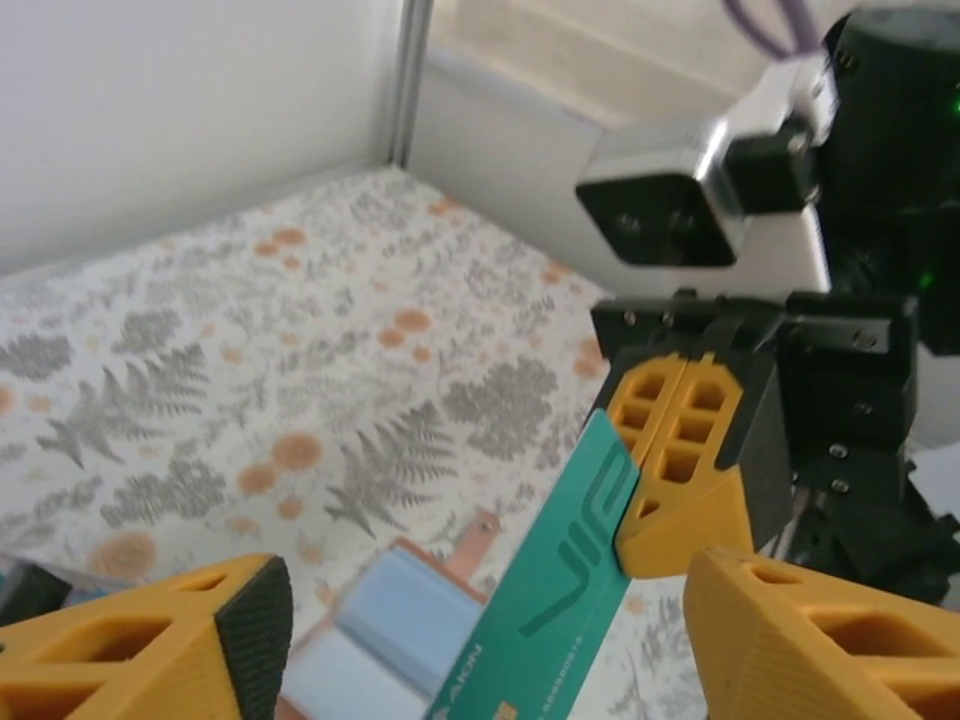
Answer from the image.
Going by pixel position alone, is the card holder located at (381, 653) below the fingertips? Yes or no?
Yes.
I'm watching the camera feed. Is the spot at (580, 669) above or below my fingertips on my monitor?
Below.
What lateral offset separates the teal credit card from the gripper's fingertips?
0.9cm right.
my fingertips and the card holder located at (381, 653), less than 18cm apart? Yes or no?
No.
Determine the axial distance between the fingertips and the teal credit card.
2.4cm.
